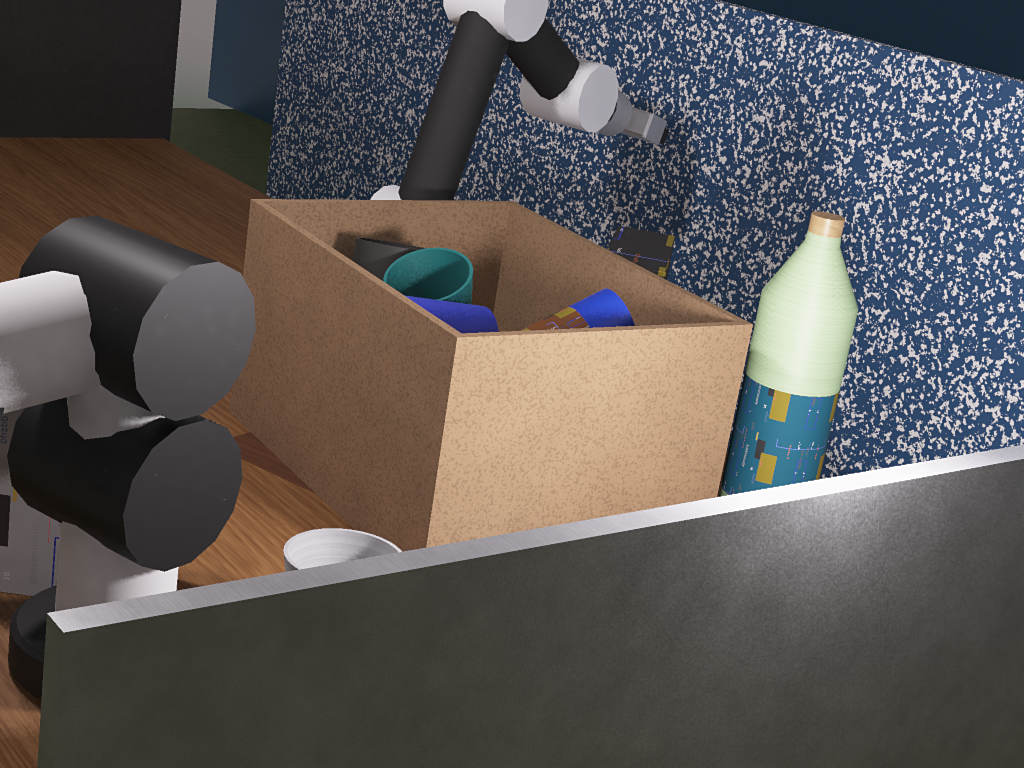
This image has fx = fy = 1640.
[request] Depth check: is pixel (528,38) in front of the bottle at (794,366) from the camera's point of view? Yes or no?
[reply] no
[request] Depth check: is pixel (269,439) in front of pixel (459,484) from the camera's point of view? Yes or no?
[reply] no
[request] Depth check: is pixel (671,437) in front of pixel (609,230) from the camera's point of view? Yes or no?
[reply] yes
[request] Depth check: is pixel (123,460) in front of pixel (664,455) from the camera's point of view? Yes or no?
[reply] yes
